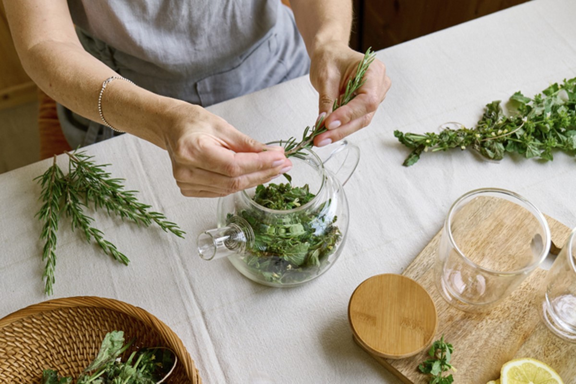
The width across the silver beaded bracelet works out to 5.2 cm.
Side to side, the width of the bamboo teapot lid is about 9.1 cm.
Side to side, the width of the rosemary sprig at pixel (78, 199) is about 16.1 cm.
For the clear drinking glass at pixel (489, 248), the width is 10.4 cm.
